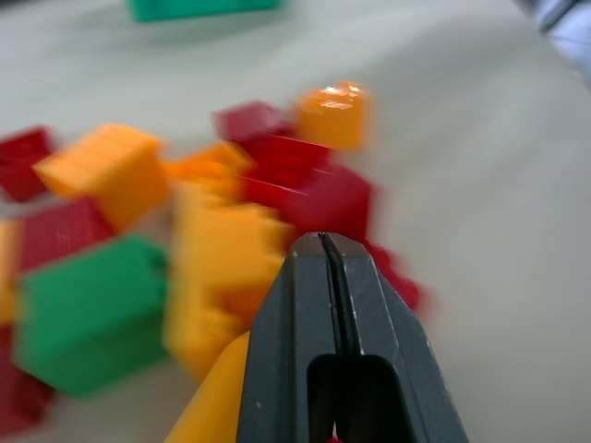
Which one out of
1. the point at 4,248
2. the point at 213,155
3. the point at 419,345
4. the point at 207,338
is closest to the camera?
the point at 419,345

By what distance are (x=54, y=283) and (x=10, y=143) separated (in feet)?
0.416

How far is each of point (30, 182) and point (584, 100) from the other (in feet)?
1.054

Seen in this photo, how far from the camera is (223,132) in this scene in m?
0.180

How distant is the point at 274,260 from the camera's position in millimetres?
111

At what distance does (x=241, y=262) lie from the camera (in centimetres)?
11.0

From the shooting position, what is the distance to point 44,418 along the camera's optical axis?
0.113 m

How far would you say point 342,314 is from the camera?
0.211ft

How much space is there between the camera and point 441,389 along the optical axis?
5.7 centimetres

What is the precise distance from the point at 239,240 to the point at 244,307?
0.88 inches

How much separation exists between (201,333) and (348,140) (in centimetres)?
13.0

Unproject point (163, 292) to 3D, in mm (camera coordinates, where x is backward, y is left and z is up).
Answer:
(-105, 38, -20)

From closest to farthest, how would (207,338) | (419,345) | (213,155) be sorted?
(419,345)
(207,338)
(213,155)

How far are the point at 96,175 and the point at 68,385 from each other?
0.266 feet

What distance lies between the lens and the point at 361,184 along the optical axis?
0.133 metres

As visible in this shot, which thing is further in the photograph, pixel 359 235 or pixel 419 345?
pixel 359 235

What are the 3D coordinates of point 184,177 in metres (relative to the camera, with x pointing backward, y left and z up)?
(-0.166, 0.051, 0.021)

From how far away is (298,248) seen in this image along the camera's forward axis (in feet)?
0.266

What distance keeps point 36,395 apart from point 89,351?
0.029 m

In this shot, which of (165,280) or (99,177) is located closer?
(165,280)

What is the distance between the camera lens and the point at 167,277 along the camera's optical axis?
111mm

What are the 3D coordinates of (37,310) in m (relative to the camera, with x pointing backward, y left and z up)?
(-0.102, 0.073, -0.025)

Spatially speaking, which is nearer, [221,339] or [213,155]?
[221,339]
